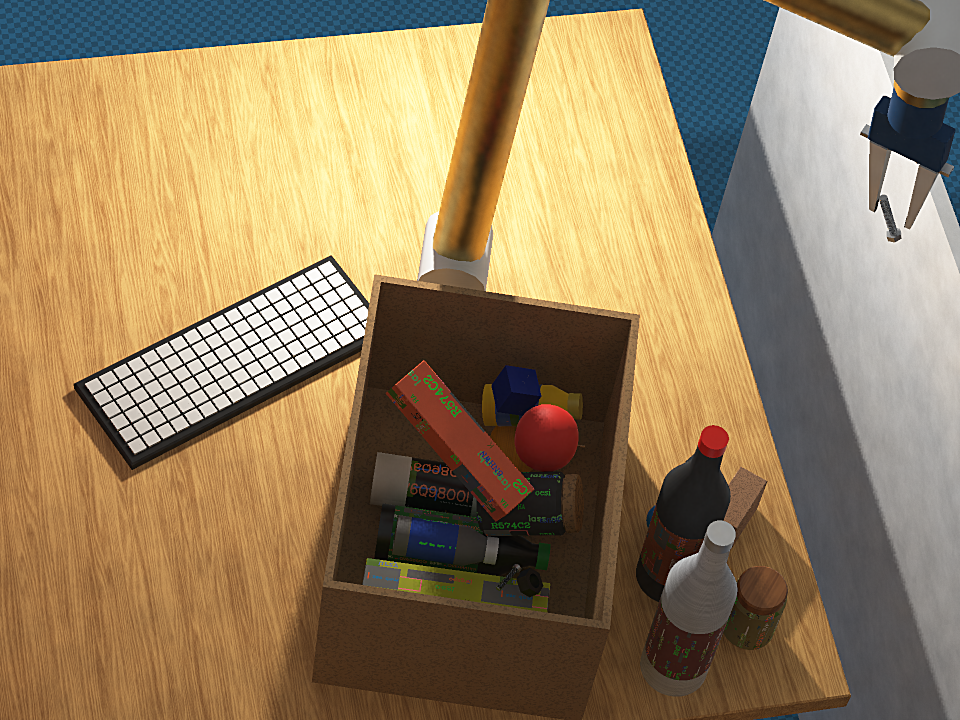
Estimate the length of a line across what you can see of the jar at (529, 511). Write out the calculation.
True size ≈ 6.9 cm
Edges: (529, 472), (530, 535)
Size in the image = sqrt((530 - 529)^2 + (535 - 472)^2) = 63 px
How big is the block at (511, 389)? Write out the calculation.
True size ≈ 5.7 cm
Edges: (492, 387), (540, 394)
Size in the image = sqrt((540 - 492)^2 + (394 - 387)^2) = 49 px
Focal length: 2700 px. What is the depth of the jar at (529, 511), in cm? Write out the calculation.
Distance from the camera = focal length * true size / size in the image = 2700 * 6.9 / 63 = 295.7 cm
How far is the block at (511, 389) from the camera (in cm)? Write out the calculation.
Distance from the camera = focal length * true size / size in the image = 2700 * 5.7 / 49 = 314.1 cm
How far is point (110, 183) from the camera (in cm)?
331.0
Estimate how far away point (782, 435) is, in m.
3.833
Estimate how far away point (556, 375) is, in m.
3.118
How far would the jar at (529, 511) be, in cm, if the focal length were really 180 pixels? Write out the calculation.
Distance from the camera = focal length * true size / size in the image = 180 * 6.9 / 63 = 19.7 cm
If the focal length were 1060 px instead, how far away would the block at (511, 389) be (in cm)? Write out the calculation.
Distance from the camera = focal length * true size / size in the image = 1060 * 5.7 / 49 = 123.3 cm
